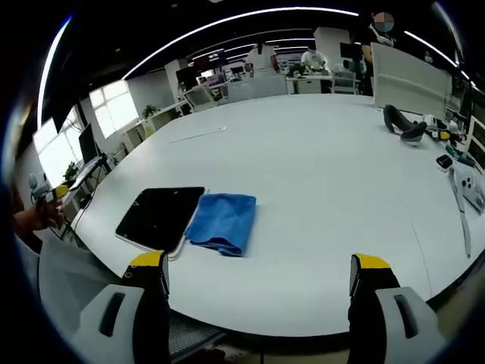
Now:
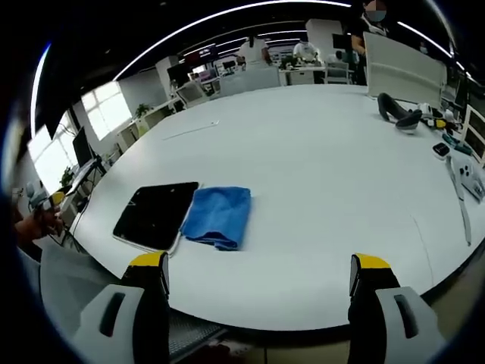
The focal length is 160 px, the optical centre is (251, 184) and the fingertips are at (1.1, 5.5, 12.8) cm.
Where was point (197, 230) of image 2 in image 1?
[201, 235]
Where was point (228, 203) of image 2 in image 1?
[233, 211]
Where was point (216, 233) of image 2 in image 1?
[221, 238]
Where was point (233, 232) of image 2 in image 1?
[237, 238]
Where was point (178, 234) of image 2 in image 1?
[182, 238]
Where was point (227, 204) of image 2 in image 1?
[232, 211]
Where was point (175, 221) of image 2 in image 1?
[179, 224]
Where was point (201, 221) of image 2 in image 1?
[206, 227]
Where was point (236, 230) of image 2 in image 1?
[240, 237]
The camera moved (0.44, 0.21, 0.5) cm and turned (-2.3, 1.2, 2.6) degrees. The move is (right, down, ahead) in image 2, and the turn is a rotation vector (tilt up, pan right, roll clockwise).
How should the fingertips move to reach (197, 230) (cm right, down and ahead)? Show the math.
Match in image 1: (201, 235)
Lens distortion: small
Without the rotation = (201, 235) rotated by (2.3, -1.2, -2.6) degrees = (200, 231)
Parallax in x = 200 - 197 = 3 px, too small to triangulate
Depth ≈ 22.3 cm
Right of the camera ≈ -8.0 cm
Down from the camera ≈ 6.8 cm
From the fingertips = (right, down, depth) - fingertips = (-8.0, 6.8, 22.3) - (1.1, 5.5, 12.8) = (-9.1, 1.3, 9.5) cm
Is that point where the fingertips would close? no
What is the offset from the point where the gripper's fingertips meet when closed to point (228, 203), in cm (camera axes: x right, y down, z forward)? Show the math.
Match in image 1: (233, 211)
Lens distortion: small
Without the rotation = (233, 211) rotated by (2.3, -1.2, -2.6) degrees = (231, 205)
Parallax in x = 231 - 228 = 3 px, too small to triangulate
Depth ≈ 23.6 cm
Right of the camera = (x - centre x) · depth / focal length = (228 - 251) · 23.6 / 160 = -3.4 cm
Down from the camera = (y - centre y) · depth / focal length = (203 - 184) · 23.6 / 160 = 2.8 cm
From the fingertips = (right, down, depth) - fingertips = (-3.4, 2.8, 23.6) - (1.1, 5.5, 12.8) = (-4.5, -2.7, 10.8) cm
Is that point where the fingertips would close? no
